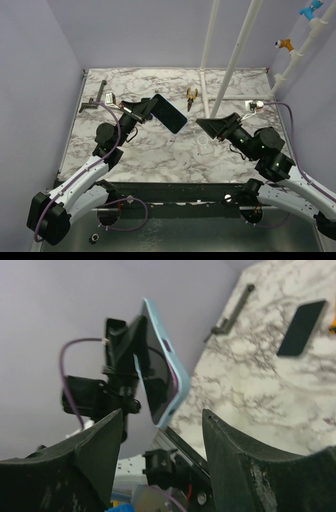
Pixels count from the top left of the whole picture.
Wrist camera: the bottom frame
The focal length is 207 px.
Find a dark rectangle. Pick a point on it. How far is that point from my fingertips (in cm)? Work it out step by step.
Where the fingertips would meet: at (161, 414), depth ~ 14.9 cm
Dark rectangle: at (302, 322), depth ~ 48.8 cm
Forward = object depth - fingertip depth = 48.8 - 14.9 = 33.9 cm
Right of the fingertips ~ 32.4 cm
Down from the fingertips ~ -17.6 cm
Distance = sqrt(forward**2 + right**2 + down**2) = sqrt(33.9**2 + 32.4**2 + (-17.6)**2) = 50.1 cm
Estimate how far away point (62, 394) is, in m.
0.34
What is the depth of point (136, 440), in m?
0.84
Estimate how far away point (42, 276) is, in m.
0.61
